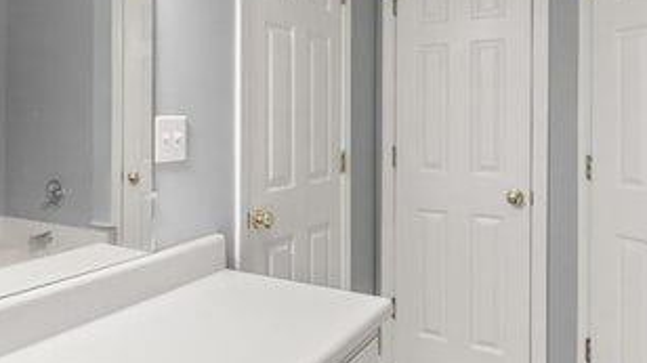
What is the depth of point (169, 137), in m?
1.521
